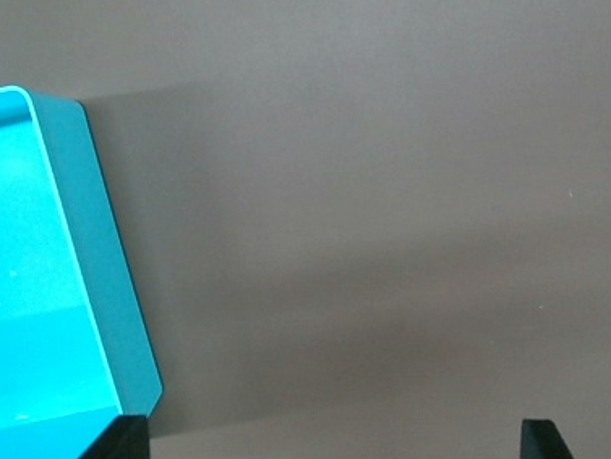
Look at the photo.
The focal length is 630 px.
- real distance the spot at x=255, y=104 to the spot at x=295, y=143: 5.2 cm
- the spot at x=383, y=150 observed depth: 57.8 cm
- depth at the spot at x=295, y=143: 58.9 cm
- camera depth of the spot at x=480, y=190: 57.3 cm
